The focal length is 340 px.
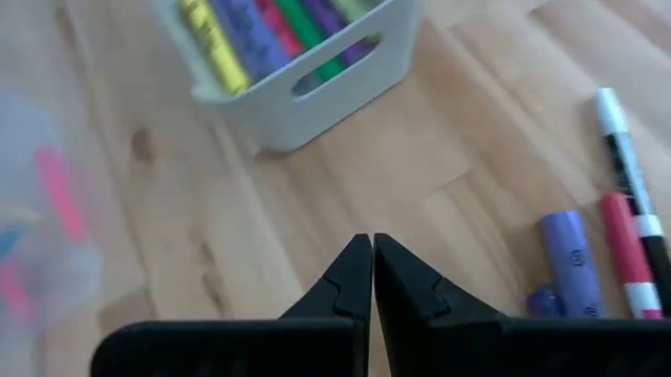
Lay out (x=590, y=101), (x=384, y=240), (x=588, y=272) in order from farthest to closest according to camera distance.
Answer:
1. (x=590, y=101)
2. (x=588, y=272)
3. (x=384, y=240)

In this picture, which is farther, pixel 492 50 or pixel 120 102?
pixel 120 102

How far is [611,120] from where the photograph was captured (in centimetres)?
19.5

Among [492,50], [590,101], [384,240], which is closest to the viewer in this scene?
[384,240]

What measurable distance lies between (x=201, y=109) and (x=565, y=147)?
0.830ft

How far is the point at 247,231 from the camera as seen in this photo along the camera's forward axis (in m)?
0.224

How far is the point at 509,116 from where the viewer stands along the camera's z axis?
0.708 feet

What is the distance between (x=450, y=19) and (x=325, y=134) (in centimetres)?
12.6

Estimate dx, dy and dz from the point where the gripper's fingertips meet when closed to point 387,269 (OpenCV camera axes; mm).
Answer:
(1, 0, -28)

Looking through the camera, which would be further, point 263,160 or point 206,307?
point 263,160

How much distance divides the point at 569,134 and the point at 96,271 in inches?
12.75

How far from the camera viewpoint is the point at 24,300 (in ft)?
0.780

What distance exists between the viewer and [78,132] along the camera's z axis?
0.278 m

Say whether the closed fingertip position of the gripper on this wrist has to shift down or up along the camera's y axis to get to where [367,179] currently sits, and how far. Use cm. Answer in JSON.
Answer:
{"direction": "up", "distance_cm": 2.5}

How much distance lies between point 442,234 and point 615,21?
185 mm

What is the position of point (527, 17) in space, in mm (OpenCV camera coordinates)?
(131, -121, 236)

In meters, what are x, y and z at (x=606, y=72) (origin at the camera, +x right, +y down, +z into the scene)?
(0.169, -0.075, 0.214)

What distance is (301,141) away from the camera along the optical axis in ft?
0.750

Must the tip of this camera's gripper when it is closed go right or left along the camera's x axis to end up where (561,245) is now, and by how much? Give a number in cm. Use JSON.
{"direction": "right", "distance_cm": 10.4}

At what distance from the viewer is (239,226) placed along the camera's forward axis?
0.226 metres

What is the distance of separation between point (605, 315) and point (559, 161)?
0.087m

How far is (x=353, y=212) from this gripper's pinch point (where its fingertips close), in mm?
106

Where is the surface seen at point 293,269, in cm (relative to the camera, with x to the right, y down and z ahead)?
(-3.0, 4.9, 21.1)

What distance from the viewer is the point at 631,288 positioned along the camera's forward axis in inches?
6.68

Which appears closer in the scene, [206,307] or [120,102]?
[206,307]

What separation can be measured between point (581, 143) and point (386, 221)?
4.97 inches

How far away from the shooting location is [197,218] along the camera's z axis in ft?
0.769
